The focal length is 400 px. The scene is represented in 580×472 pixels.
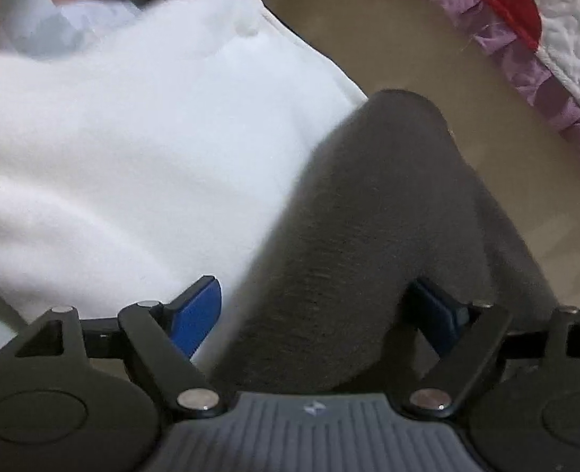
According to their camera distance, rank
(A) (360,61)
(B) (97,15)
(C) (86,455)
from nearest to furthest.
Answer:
(C) (86,455), (B) (97,15), (A) (360,61)

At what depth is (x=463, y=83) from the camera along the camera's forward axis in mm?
423

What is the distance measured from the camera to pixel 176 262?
16.8 centimetres

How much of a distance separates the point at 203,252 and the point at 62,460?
0.132 metres

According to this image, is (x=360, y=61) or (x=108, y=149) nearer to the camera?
(x=108, y=149)

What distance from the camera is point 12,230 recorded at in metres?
0.136

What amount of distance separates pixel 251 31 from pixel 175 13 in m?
0.071

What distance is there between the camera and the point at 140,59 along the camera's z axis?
0.626 feet

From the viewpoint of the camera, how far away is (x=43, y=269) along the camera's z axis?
140 millimetres

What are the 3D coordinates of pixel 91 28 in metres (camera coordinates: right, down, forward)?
(-0.179, -0.176, 0.286)

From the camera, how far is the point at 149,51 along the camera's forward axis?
0.646ft

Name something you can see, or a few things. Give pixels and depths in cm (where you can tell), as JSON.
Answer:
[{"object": "grey sweater", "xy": [360, 204]}, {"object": "white fleece garment", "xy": [95, 161], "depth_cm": 15.8}]

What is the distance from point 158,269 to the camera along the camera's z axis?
0.532 ft

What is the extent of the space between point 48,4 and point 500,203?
56.8cm

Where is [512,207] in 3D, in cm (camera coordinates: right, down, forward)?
(29.5, -3.3, 47.2)

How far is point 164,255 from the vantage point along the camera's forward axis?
166 mm

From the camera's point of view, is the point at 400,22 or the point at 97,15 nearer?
the point at 97,15

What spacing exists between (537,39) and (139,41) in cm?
40.4
